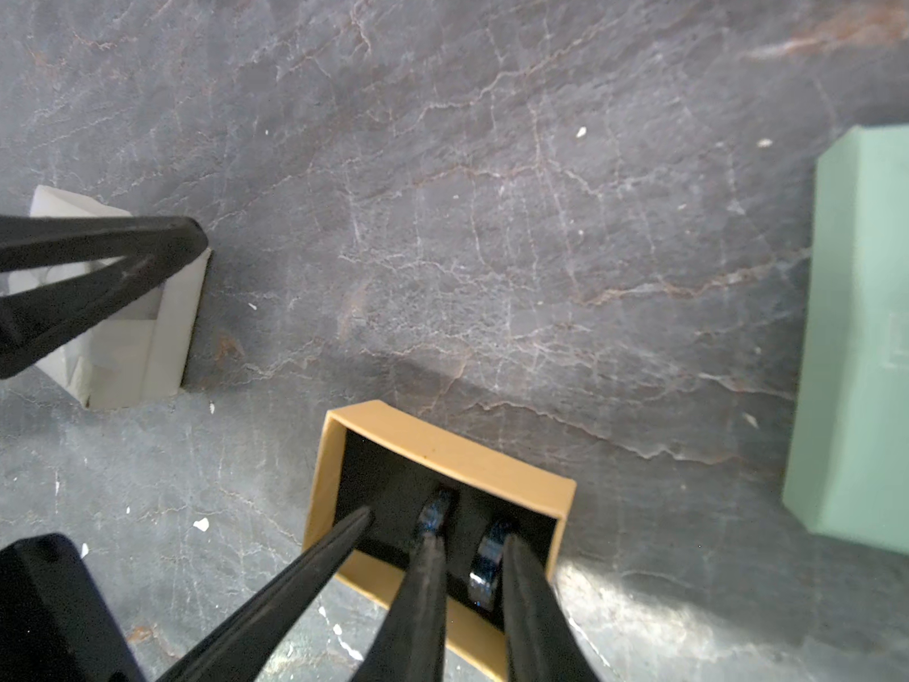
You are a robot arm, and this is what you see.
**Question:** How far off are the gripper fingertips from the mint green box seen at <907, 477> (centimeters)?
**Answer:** 9.1 centimeters

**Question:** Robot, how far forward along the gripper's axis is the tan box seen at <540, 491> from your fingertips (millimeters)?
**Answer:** 12 millimeters

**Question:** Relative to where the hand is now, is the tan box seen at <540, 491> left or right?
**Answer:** right

